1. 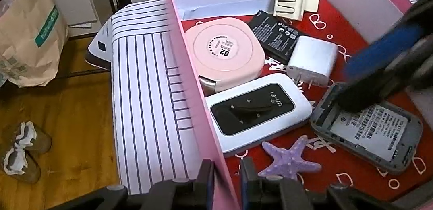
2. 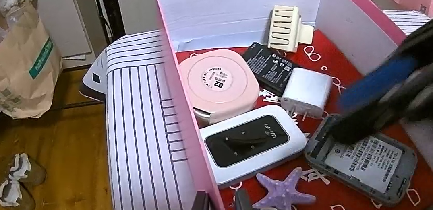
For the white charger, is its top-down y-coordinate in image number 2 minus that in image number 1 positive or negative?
positive
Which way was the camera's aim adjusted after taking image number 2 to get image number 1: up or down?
down
